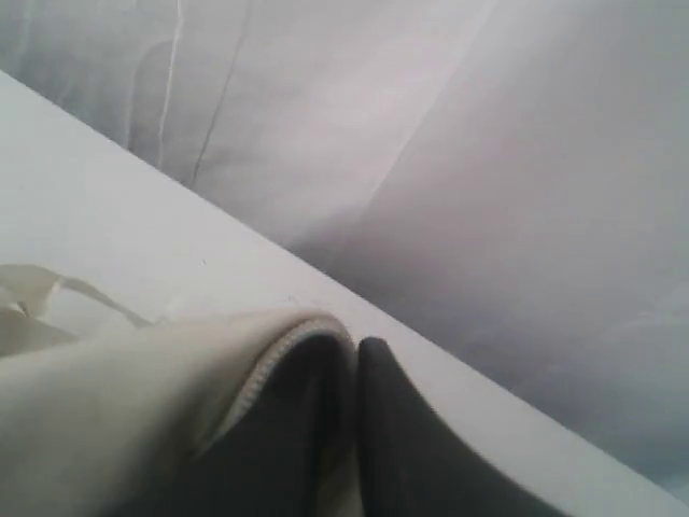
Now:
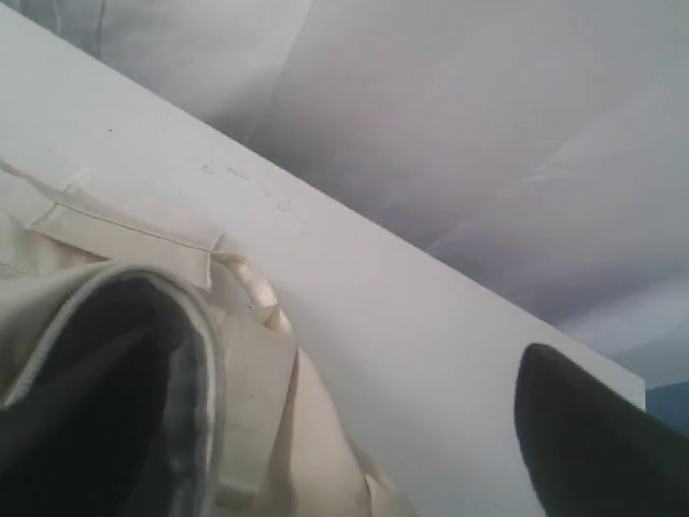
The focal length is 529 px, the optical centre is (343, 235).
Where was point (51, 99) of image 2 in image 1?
[150, 230]
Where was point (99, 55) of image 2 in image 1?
[193, 186]
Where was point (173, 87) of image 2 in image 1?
[259, 217]
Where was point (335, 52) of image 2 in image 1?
[424, 191]
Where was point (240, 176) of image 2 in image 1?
[322, 308]
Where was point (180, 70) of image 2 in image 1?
[268, 202]
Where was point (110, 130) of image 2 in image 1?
[201, 261]
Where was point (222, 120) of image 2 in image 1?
[302, 249]
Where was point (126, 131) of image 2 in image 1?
[216, 262]
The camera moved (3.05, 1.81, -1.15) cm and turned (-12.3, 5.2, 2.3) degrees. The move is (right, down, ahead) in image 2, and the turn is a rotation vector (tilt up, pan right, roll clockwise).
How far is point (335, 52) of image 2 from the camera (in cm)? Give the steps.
Same point in image 1: (424, 191)
Lens distortion: small
Without the rotation = (424, 191) rotated by (12.3, -5.2, -2.3) degrees = (373, 71)
Parallax in x = 373 - 335 = 38 px
Pixels from centre = 373 - 343 = 30 px
Depth = (focal length * move right - pixels from centre * move ahead) / parallax = (529 * 3.05 - 30 * (-1.15)) / 38 = (1613.45 - (-34.5)) / 38 = 1647.95 / 38 = 43.4 cm
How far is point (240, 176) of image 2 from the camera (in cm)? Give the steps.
Same point in image 1: (322, 308)
Lens distortion: small
Without the rotation = (322, 308) rotated by (12.3, -5.2, -2.3) degrees = (274, 196)
Parallax in x = 274 - 240 = 34 px
Pixels from centre = 274 - 343 = -69 px
Depth = (focal length * move right - pixels from centre * move ahead) / parallax = (529 * 3.05 - (-69) * (-1.15)) / 34 = (1613.45 - 79.35) / 34 = 1534.1 / 34 = 45.1 cm
